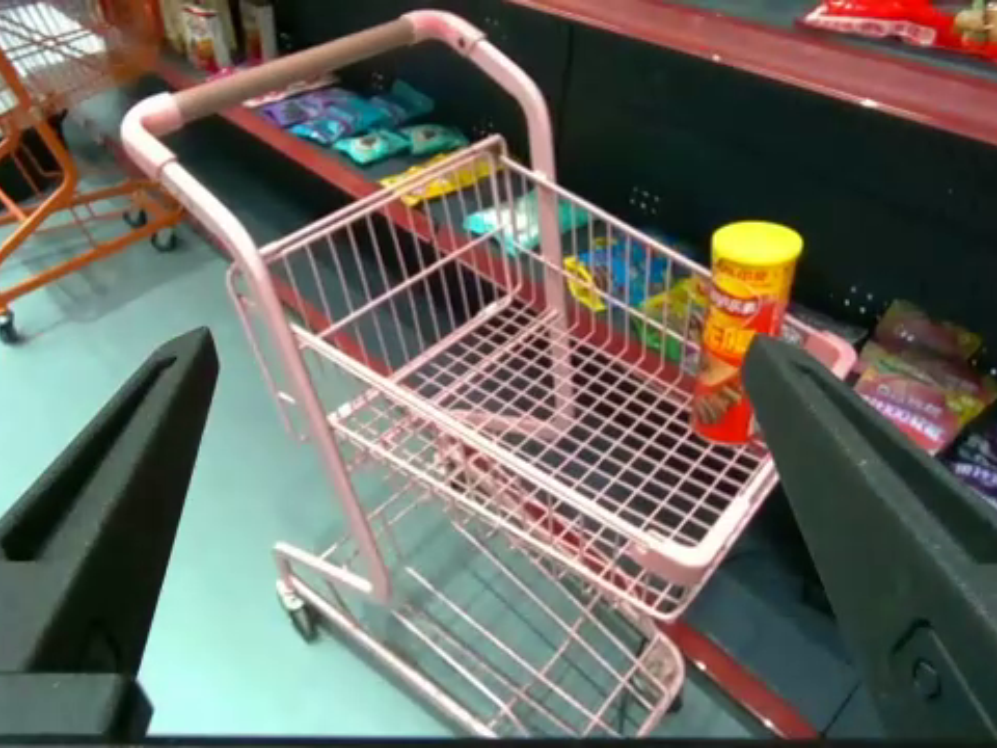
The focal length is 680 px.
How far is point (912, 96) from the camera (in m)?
0.550
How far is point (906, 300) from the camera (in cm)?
90.9
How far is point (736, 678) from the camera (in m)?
1.009
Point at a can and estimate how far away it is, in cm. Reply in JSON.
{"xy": [755, 246], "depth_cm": 54.9}
